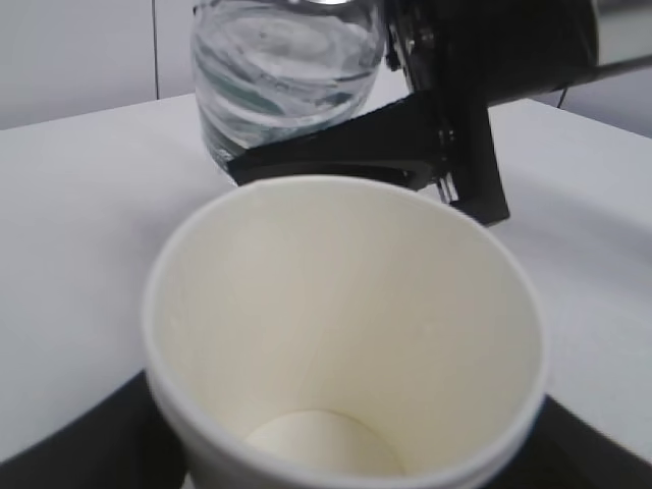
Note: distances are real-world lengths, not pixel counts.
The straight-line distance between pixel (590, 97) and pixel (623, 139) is 11 cm.
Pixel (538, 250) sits 31 cm from the camera.
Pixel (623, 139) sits 55 cm from the camera.
